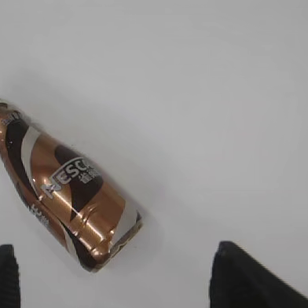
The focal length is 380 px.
Q: What distance is the coffee at (60, 189) from the robot's fingertips? Tell me briefly.
A: Looks like 0.152 m.
